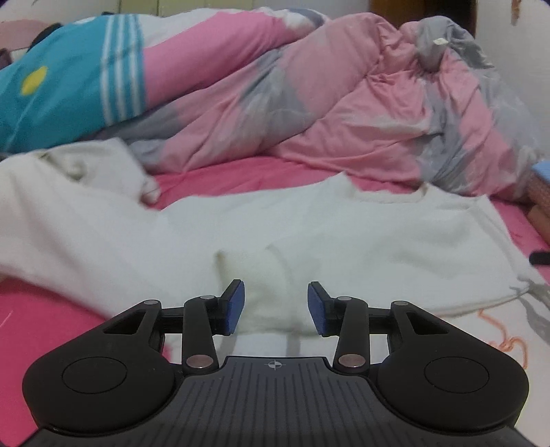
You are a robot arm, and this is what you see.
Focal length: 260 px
Would you say the white sweater seen at x=361, y=234 is behind the pink bedsheet seen at x=241, y=175, depth-wise, from the camera's view? Return JSON. Answer: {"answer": false}
Which is the closer of the two, the point at x=362, y=367 or the rumpled pink-and-grey quilt seen at x=344, y=103? Return JSON. Answer: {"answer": "point at x=362, y=367"}
Looking at this photo, what's the depth of the point at x=203, y=95? (Unit: cm) No need to be exact. Return JSON. Answer: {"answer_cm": 39}
The point at x=141, y=297 and the point at x=430, y=192: which is further from the camera? Return JSON. Answer: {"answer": "point at x=430, y=192"}
Could you figure out which of the point at x=214, y=42 and the point at x=421, y=58 is farther away? Return JSON. Answer: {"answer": "point at x=421, y=58"}
Tell me the distance from the camera to the point at x=290, y=149. (Unit: cm) No need to be exact. Return JSON. Answer: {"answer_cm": 44}
